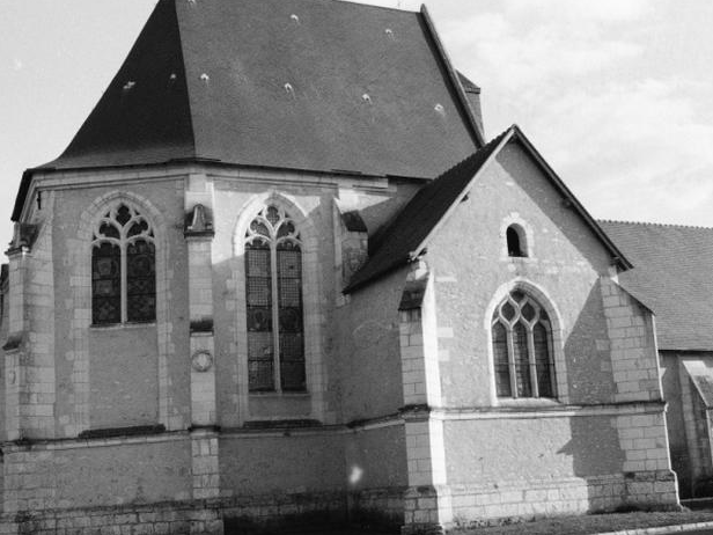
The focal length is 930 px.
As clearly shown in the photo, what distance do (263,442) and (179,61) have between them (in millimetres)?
10351

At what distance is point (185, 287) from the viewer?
21.7 metres

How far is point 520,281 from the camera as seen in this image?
20.8 metres

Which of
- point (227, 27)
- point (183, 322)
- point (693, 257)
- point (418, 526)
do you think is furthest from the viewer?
point (693, 257)

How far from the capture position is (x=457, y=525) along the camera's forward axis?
18.6 meters

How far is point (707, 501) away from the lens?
23.6 m

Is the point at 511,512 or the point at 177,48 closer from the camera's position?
the point at 511,512

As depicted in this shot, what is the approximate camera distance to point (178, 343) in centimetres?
2148

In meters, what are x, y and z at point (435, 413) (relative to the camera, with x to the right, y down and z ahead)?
(1.62, 2.99, 18.88)

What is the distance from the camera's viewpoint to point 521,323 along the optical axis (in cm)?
2085

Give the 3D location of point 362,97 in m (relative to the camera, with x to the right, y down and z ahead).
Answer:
(0.18, -4.84, 26.47)

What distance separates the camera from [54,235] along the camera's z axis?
2212 cm

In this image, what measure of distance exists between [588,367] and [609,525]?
4.47 m

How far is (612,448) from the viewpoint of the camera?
20.6 m

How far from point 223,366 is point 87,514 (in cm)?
438

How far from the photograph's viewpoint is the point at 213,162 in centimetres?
2237

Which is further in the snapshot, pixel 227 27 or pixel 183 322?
pixel 227 27

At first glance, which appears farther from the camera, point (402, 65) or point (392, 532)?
point (402, 65)

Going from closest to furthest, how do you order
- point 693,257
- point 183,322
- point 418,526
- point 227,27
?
1. point 418,526
2. point 183,322
3. point 227,27
4. point 693,257

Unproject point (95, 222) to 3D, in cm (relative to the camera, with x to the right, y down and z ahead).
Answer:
(-624, -107, 2233)

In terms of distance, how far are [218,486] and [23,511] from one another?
4223 mm

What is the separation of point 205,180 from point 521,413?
30.3 ft

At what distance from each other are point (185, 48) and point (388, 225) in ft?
24.1
